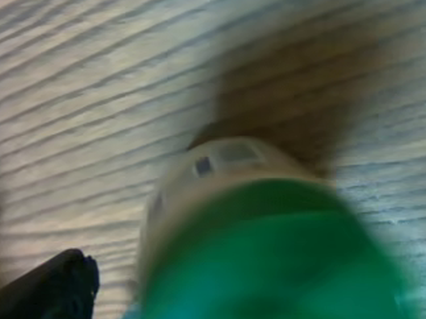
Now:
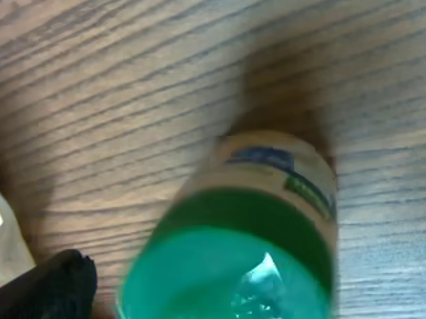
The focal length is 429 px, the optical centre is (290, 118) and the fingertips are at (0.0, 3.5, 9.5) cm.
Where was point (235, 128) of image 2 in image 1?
[203, 140]
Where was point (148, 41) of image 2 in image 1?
[100, 41]
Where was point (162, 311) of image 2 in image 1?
out of view
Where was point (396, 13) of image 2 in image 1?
[385, 7]
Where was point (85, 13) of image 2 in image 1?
[27, 9]
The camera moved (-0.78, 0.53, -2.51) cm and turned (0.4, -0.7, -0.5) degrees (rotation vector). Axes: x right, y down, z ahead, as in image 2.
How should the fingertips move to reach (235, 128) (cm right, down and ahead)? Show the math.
Match in image 1: (203, 140)
Lens distortion: small
Without the rotation = (203, 140) rotated by (-0.4, 0.7, 0.5) degrees = (208, 142)
Shift in x = 208 - 235 = -27 px
Pixels from centre = 208 - 290 = -82 px
Depth = (focal length × move right - pixels from centre × move ahead) / shift = (429 × (-0.78) - (-82) × (-2.51)) / (-27) = (-334.62 - 205.82) / (-27) = -540.44 / (-27) = 20.0 cm
Right of the camera = (x - centre x) × depth / focal length = (235 - 290) × 20.0 / 429 = -2.6 cm
Down from the camera = (y - centre y) × depth / focal length = (128 - 118) × 20.0 / 429 = 0.5 cm
Offset = (right, down, depth) - fingertips = (-2.6, 0.5, 20.0) - (0.0, 3.5, 9.5) = (-2.6, -3.0, 10.5) cm
Between the fingers? no
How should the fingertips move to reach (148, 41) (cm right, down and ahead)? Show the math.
Match in image 1: (100, 41)
Lens distortion: small
Without the rotation = (100, 41) rotated by (-0.4, 0.7, 0.5) degrees = (107, 43)
Shift in x = 107 - 148 = -41 px
Pixels from centre = 107 - 290 = -183 px
Depth = (focal length × move right - pixels from centre × move ahead) / shift = (429 × (-0.78) - (-183) × (-2.51)) / (-41) = (-334.62 - 459.33) / (-41) = -793.95 / (-41) = 19.4 cm
Right of the camera = (x - centre x) × depth / focal length = (148 - 290) × 19.4 / 429 = -6.4 cm
Down from the camera = (y - centre y) × depth / focal length = (41 - 118) × 19.4 / 429 = -3.5 cm
Offset = (right, down, depth) - fingertips = (-6.4, -3.5, 19.4) - (0.0, 3.5, 9.5) = (-6.4, -7.0, 9.9) cm
Between the fingers? no
